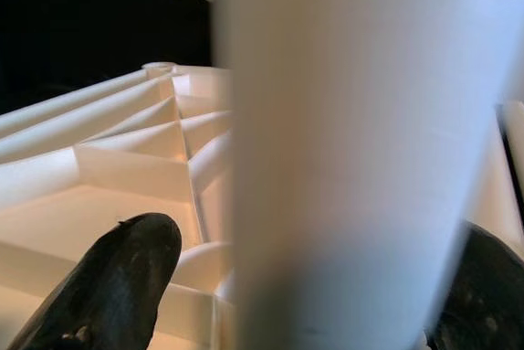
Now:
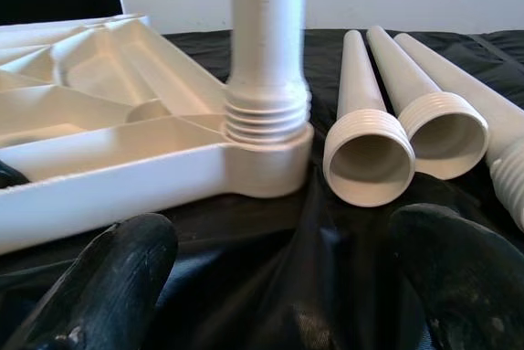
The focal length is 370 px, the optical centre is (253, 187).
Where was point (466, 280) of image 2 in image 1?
on the gripper
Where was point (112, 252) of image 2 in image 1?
on the gripper
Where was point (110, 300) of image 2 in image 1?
on the gripper
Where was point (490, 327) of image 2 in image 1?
on the gripper
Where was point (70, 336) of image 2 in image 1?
on the gripper
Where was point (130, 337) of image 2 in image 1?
on the gripper
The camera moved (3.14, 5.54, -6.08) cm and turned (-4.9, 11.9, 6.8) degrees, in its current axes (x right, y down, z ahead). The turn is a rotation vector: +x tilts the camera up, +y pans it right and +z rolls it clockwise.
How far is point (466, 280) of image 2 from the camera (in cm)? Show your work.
Match in image 1: it moves with the camera, so can't triangulate
Estimated depth ≈ 7.0 cm
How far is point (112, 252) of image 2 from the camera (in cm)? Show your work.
Match in image 1: it moves with the camera, so can't triangulate
Estimated depth ≈ 7.2 cm
